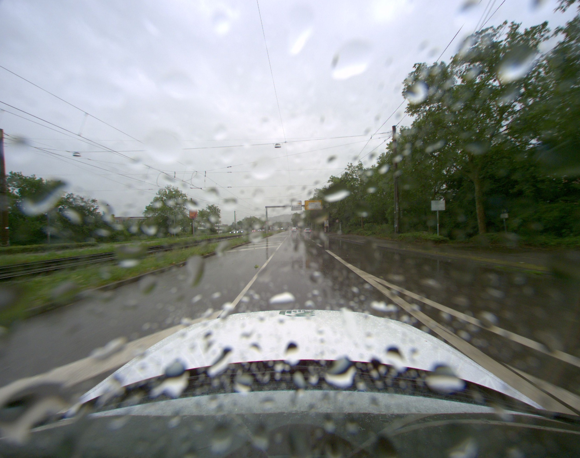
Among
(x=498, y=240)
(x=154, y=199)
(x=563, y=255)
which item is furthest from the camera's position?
(x=154, y=199)

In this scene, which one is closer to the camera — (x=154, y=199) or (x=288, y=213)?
(x=288, y=213)

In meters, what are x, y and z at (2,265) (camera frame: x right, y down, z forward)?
(-13.25, 1.70, 9.84)

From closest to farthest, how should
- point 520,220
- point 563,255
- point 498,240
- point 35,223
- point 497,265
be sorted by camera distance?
point 497,265 → point 563,255 → point 520,220 → point 498,240 → point 35,223

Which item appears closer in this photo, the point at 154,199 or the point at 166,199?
the point at 154,199

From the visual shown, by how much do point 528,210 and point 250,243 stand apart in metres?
22.1

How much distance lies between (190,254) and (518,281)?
12364 mm

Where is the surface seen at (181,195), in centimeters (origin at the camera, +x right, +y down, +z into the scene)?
(-2934, -840, 5661)

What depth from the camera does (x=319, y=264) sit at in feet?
151

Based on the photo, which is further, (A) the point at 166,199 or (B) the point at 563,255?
(A) the point at 166,199

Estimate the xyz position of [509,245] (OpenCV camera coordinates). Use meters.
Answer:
(15.38, 1.27, 15.47)

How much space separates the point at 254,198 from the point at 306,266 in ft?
59.3

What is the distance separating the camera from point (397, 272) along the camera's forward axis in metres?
7.28

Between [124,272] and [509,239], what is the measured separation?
22.5 metres

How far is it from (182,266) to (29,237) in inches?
1662

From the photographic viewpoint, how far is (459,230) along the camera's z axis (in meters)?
24.4

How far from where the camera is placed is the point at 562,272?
6722 millimetres

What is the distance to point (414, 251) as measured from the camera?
12645 mm

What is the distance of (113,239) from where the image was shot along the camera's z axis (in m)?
43.8

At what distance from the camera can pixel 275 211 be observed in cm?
4605

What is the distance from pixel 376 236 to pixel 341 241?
19551 millimetres

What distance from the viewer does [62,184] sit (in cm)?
3903

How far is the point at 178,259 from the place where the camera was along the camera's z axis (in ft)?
30.6
